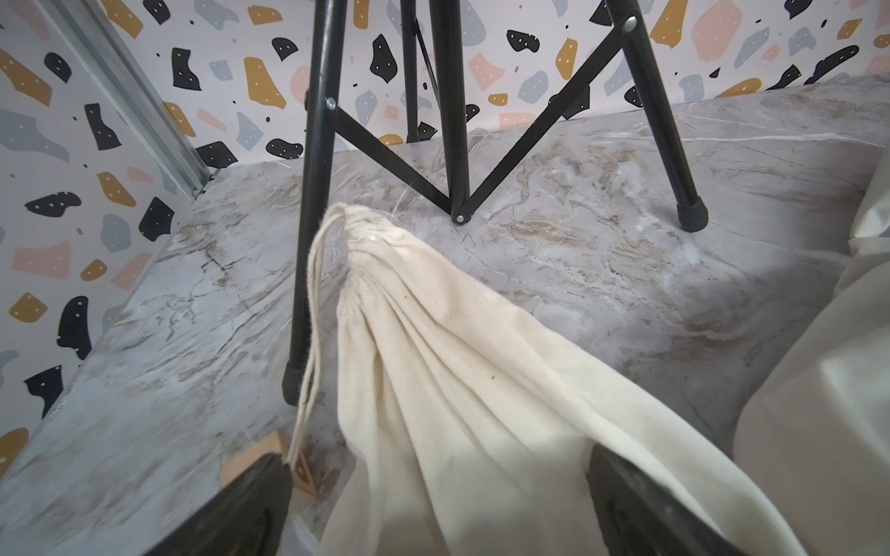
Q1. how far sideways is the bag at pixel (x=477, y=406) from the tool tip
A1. 13 millimeters to the right

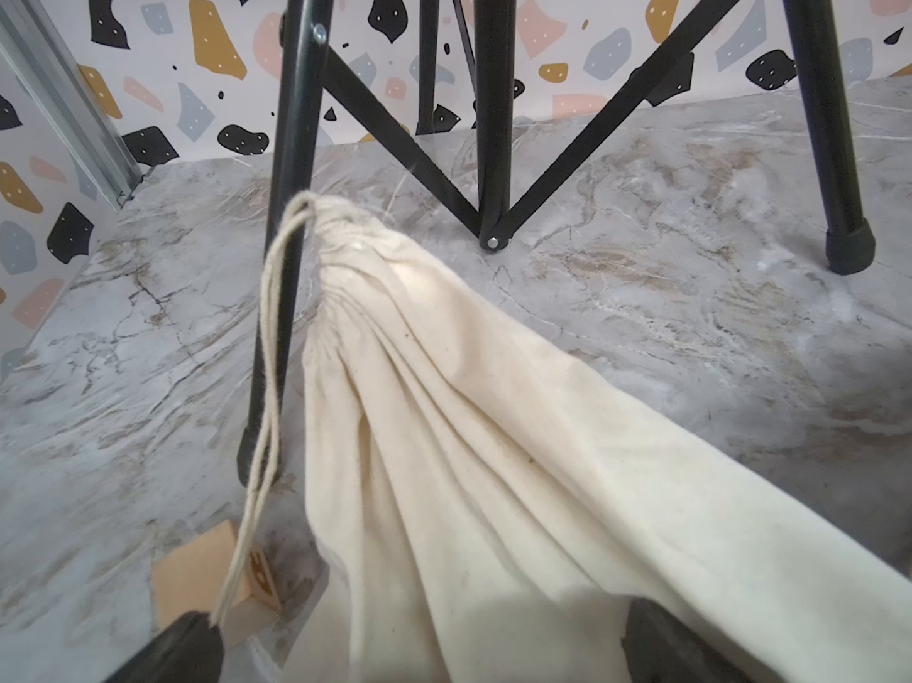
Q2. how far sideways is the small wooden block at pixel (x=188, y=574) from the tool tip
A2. 82 millimeters to the left

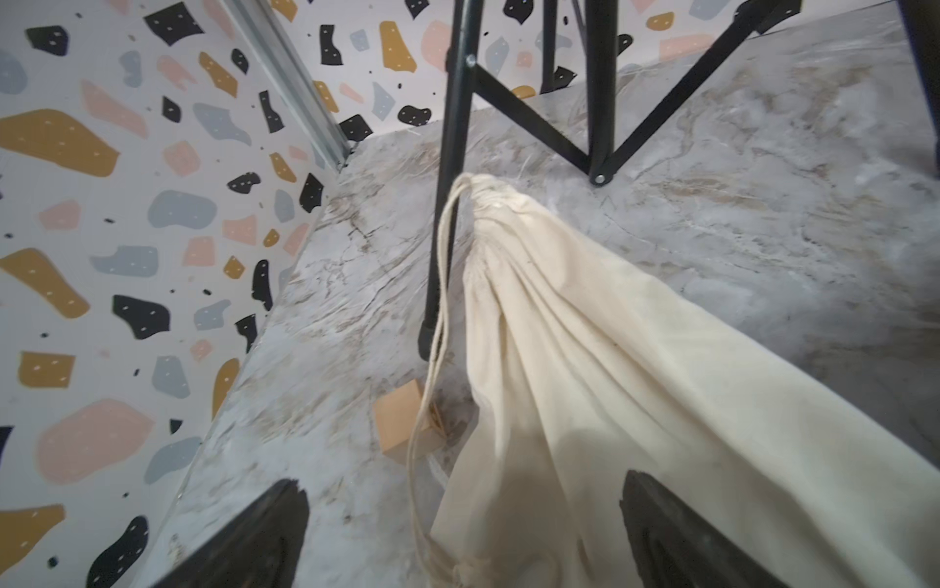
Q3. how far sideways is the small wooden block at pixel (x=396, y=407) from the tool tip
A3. 39 millimeters to the left

